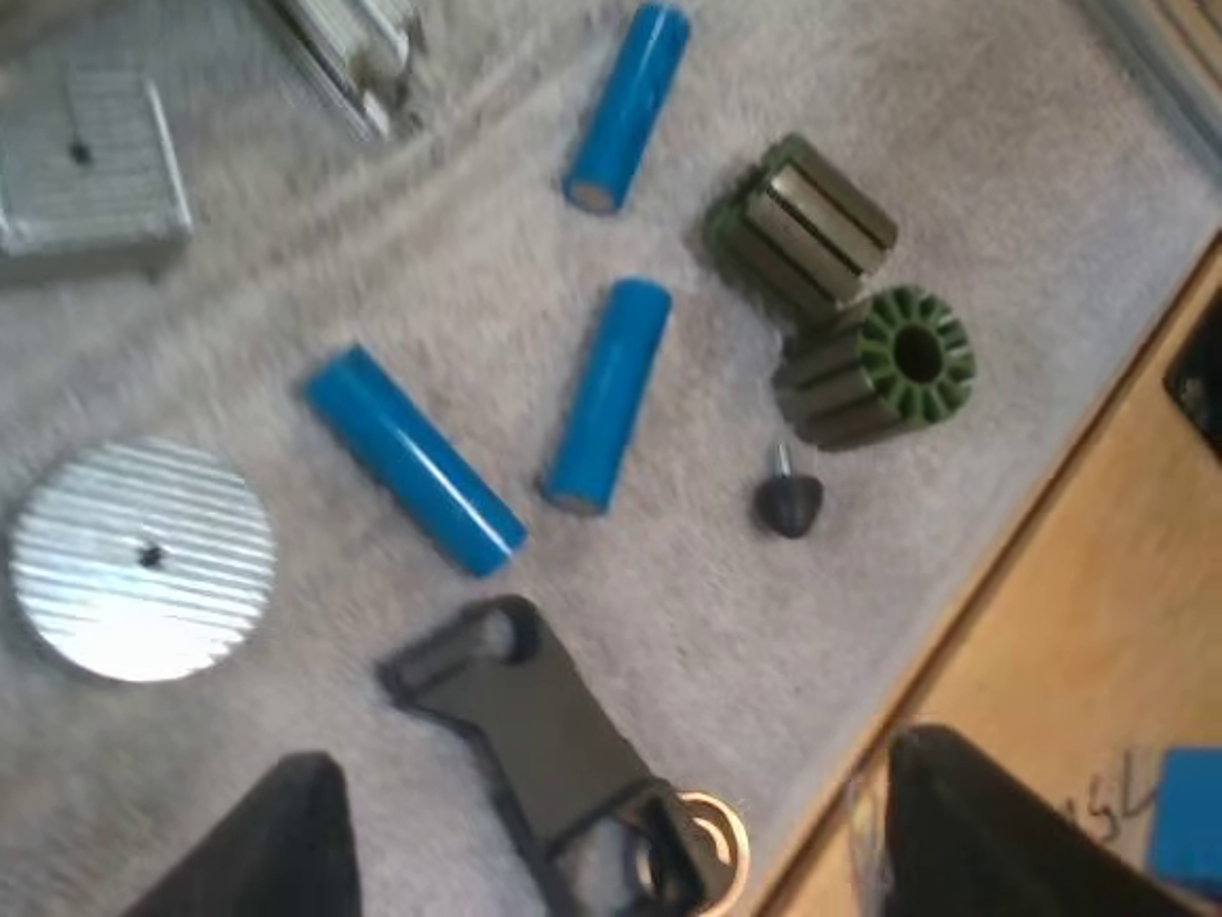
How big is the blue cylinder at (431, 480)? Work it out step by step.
Physical size ≈ 6.3 cm
Edge pixels: (324, 364), (504, 559)
Size in the image = √((504 − 324)² + (559 − 364)²) = 265 px
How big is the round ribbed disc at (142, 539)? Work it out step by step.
Physical size ≈ 4.9 cm
Edge pixels: (142, 441), (142, 681)
Size in the image = 681 − 441 = 240 px
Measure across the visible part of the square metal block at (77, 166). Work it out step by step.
Physical size ≈ 4.2 cm
Edge pixels: (69, 76), (87, 273)
Size in the image = √((87 − 69)² + (273 − 76)²) = 198 px
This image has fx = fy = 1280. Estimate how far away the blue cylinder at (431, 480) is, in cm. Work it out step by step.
Depth = focal length × physical size / size in the image = 1280 × 6.3 / 265 = 30.4 cm
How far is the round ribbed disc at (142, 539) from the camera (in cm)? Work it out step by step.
Depth = focal length × physical size / size in the image = 1280 × 4.9 / 240 = 26.1 cm
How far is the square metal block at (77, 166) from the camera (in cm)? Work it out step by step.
Depth = focal length × physical size / size in the image = 1280 × 4.2 / 198 = 27.2 cm
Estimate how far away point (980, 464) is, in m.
0.40
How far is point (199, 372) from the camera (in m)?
0.30
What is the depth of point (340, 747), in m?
0.30
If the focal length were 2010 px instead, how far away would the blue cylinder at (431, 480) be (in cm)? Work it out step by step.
Depth = focal length × physical size / size in the image = 2010 × 6.3 / 265 = 47.8 cm
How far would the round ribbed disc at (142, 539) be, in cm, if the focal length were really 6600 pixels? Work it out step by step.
Depth = focal length × physical size / size in the image = 6600 × 4.9 / 240 = 134.8 cm
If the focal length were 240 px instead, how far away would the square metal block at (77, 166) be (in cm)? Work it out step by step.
Depth = focal length × physical size / size in the image = 240 × 4.2 / 198 = 5.1 cm
